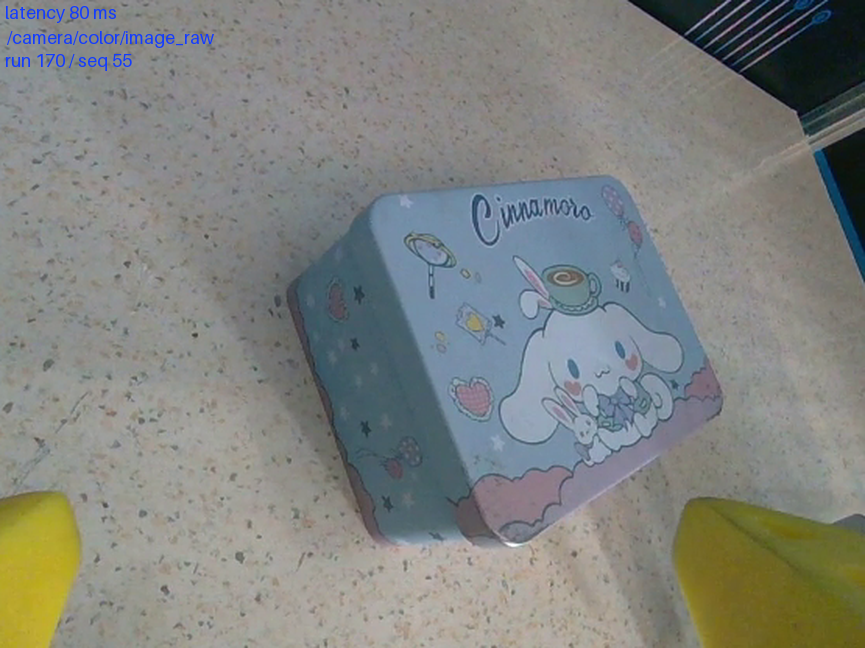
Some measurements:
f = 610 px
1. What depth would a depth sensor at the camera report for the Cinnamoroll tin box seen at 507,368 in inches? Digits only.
8.7
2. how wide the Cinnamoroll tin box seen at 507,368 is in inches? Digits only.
5.0
